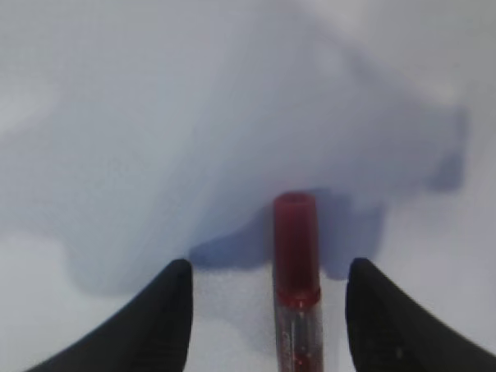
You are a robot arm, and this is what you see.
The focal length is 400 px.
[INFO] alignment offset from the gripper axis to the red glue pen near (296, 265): 0.8 centimeters to the right; 0.7 centimeters up
